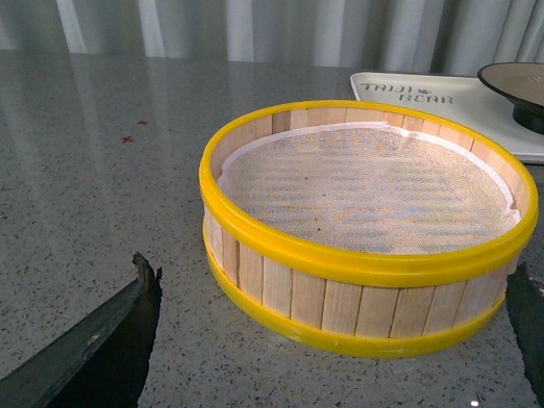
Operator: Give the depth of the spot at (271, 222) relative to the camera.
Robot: The spot at (271, 222) sits about 283 mm away.
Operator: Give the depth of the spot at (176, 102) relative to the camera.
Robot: The spot at (176, 102) sits about 556 mm away.
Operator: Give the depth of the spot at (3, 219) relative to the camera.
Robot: The spot at (3, 219) sits about 329 mm away.
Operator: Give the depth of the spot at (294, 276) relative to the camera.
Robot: The spot at (294, 276) sits about 210 mm away.
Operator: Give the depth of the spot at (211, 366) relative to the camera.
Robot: The spot at (211, 366) sits about 221 mm away.
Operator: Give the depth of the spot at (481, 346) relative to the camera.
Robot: The spot at (481, 346) sits about 233 mm away.
